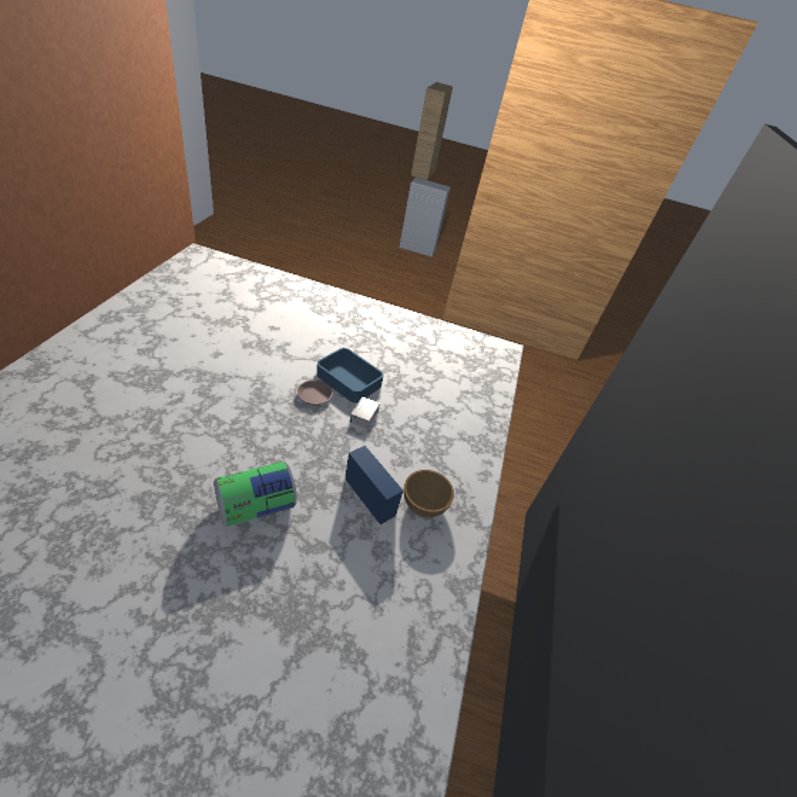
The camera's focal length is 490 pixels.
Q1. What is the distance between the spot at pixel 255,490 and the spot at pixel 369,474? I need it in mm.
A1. about 173 mm

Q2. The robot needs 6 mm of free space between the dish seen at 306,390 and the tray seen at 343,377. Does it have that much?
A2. yes

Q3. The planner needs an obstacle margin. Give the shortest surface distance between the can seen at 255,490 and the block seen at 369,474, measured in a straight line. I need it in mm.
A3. about 97 mm

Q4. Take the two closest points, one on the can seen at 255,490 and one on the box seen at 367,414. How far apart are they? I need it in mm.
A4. about 182 mm

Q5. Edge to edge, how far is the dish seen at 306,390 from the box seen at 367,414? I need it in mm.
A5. about 55 mm

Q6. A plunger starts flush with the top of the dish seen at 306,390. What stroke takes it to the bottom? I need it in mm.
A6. about 10 mm

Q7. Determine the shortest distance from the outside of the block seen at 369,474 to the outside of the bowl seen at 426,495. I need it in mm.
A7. about 12 mm

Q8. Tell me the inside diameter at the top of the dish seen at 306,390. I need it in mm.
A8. about 65 mm

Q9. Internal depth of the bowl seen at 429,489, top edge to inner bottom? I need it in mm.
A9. about 43 mm

